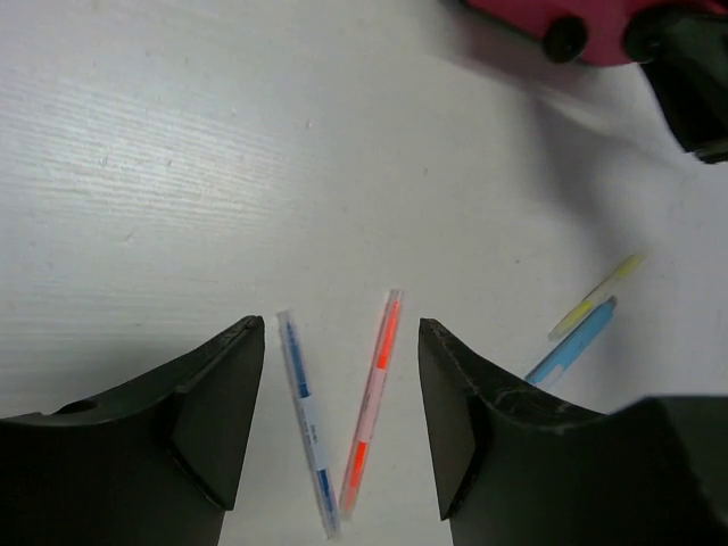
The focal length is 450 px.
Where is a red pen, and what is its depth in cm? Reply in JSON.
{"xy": [374, 411], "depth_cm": 29.6}
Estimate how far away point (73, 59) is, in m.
0.208
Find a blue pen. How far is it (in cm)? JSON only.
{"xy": [308, 427], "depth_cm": 27.0}
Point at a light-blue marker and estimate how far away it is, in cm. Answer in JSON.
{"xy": [571, 345], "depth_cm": 38.6}
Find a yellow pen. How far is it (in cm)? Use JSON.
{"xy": [597, 294], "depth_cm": 41.1}
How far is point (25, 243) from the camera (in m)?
0.202
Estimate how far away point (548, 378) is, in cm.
36.8
